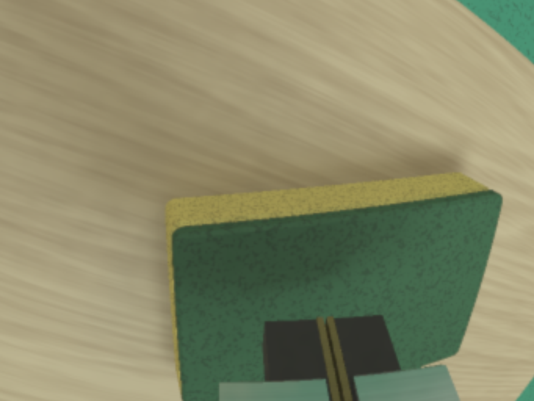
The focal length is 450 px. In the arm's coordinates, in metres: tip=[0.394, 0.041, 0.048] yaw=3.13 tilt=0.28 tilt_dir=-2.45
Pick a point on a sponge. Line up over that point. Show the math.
Sponge: at (323, 270)
Spot straight below the gripper: (298, 292)
Error right in the picture ≈ 0.008 m
Error up in the picture ≈ 0.007 m
Picture right, in the arm's axes = (cos(yaw), sin(yaw)) = (cos(3.13), sin(3.13)) = (-1.000, 0.012)
Picture up, in the arm's axes = (-sin(yaw), cos(yaw)) = (-0.012, -1.000)
Move = error right * picture right + error up * picture up = 0.008 * (-1.000, 0.012) + 0.007 * (-0.012, -1.000) = (-0.008, -0.007) m
Goal = tip + move = (0.394, 0.041) + (-0.008, -0.007) = (0.386, 0.034) m
Distance to move = sqrt((-0.008)^2 + (-0.007)^2) = 0.011 m
Lined up before the move (within 0.02 m)? 0.011 < 0.02, so yes
